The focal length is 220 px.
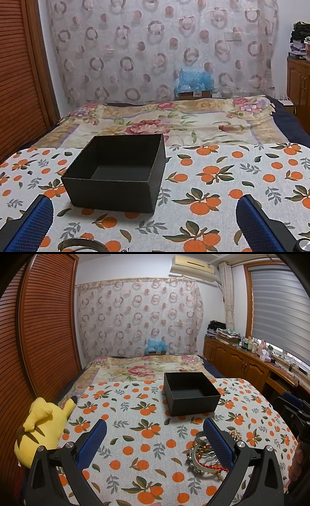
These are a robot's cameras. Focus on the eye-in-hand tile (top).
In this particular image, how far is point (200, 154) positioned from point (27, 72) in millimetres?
1258

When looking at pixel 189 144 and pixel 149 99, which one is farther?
pixel 149 99

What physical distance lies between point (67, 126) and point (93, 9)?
1.34m

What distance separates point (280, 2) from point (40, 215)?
7.898 feet

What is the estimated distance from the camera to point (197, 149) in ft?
1.36

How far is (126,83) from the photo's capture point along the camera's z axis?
2249 mm

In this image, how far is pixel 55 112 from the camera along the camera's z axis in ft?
7.53

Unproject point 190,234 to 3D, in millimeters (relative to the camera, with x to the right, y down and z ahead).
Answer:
(44, 131, 245)

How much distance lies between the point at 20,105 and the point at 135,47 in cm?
130.3

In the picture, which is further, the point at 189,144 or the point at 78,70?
the point at 78,70

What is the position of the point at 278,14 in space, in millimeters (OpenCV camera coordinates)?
(1214, -1097, 1750)

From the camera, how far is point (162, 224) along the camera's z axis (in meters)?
0.27

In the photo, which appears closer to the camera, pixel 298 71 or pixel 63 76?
pixel 298 71

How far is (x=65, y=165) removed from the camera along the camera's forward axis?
0.42 meters

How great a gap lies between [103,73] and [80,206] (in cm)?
208.0

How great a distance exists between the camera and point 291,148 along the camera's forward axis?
14.74 inches

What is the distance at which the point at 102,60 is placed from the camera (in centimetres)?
218.2

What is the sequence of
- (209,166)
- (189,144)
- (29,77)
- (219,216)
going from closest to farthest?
1. (219,216)
2. (209,166)
3. (189,144)
4. (29,77)

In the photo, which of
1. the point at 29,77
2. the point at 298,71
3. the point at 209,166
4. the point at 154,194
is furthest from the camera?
the point at 298,71

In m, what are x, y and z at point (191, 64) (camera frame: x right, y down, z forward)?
(0.360, -0.596, 2.116)

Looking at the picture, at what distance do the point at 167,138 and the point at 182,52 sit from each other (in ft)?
4.12

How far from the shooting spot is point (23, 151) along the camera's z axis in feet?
1.66

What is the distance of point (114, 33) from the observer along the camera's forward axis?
205.9 centimetres
